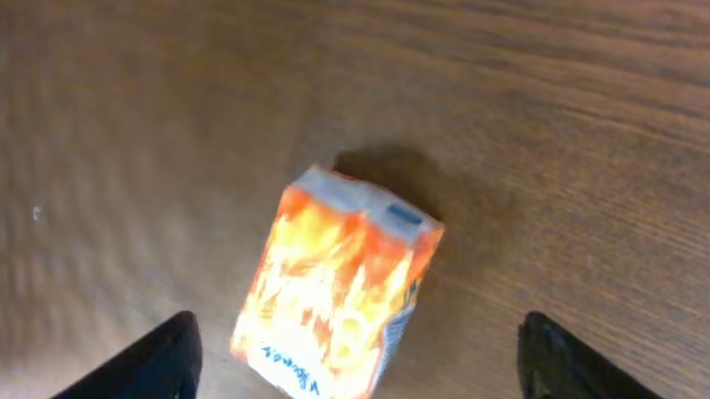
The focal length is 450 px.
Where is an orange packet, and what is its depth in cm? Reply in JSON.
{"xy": [351, 244], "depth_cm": 13.9}
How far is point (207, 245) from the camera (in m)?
0.209
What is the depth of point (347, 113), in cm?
16.5
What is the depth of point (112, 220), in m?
0.244
